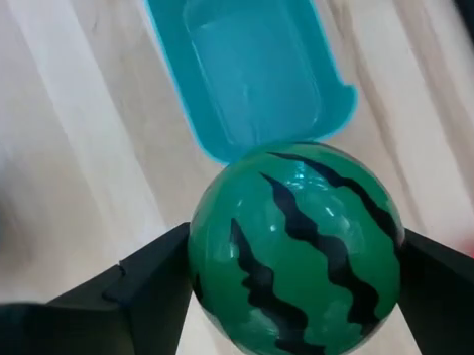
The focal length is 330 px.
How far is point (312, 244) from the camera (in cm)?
7.5
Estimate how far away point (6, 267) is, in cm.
25.9
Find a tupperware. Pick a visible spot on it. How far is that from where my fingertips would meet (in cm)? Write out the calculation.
Where the fingertips would meet: pixel (296, 241), depth ≈ 11.0 cm
Tupperware: pixel (248, 75), depth ≈ 24.9 cm
Ahead = object depth - fingertip depth = 24.9 - 11.0 = 13.9 cm
Right of the fingertips ≈ -2.3 cm
Down from the fingertips ≈ -10.3 cm
Straight-line distance = sqrt(ahead^2 + right^2 + down^2) = sqrt(13.9^2 + (-2.3)^2 + (-10.3)^2) = 17.5 cm
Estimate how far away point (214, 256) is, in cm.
8.0
